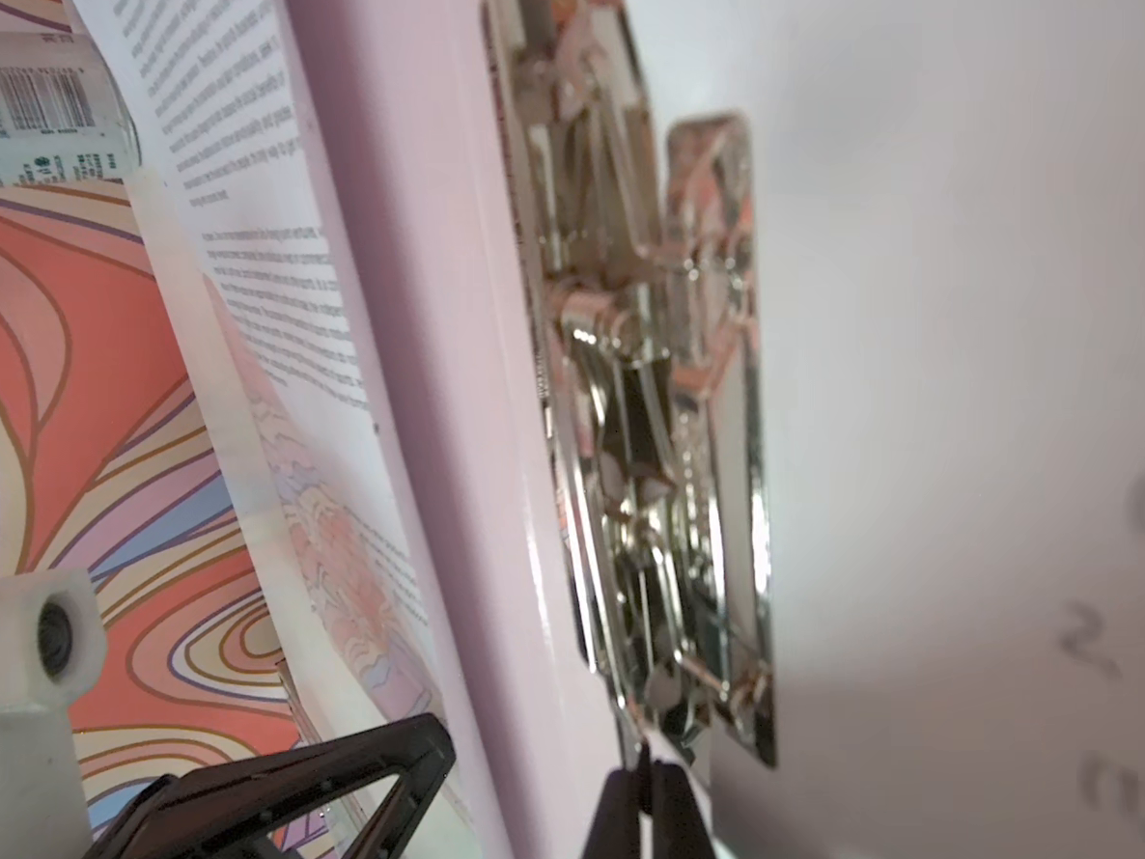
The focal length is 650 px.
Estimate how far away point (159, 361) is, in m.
0.47
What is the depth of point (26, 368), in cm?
42.1
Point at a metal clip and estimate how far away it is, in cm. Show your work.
Location: (639, 274)
Edges: (604, 3), (710, 721)
Size in pixels = √((710 - 604)² + (721 - 3)²) = 726 px
Actual size ≈ 8.2 cm
Distance from the camera = focal length · actual size / size in pixels = 650 · 8.2 / 726 = 7.3 cm
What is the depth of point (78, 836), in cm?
18.5
